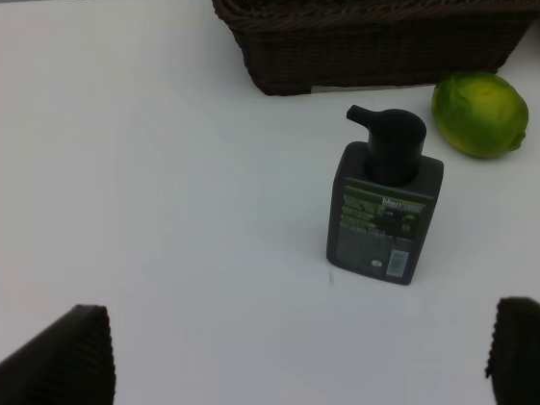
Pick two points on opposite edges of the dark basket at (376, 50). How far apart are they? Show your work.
Physical span ≈ 26.1 cm
Edge pixels: (221, 19), (535, 19)
Span in the image = 535 - 221 = 314 px
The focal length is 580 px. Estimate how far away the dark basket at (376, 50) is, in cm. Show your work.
Depth = focal length * physical span / span in the image = 580 * 26.1 / 314 = 48.2 cm
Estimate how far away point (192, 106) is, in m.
0.529
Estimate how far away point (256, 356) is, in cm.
37.9
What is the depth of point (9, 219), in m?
0.445
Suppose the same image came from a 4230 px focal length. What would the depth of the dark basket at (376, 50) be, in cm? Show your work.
Depth = focal length * physical span / span in the image = 4230 * 26.1 / 314 = 351.6 cm
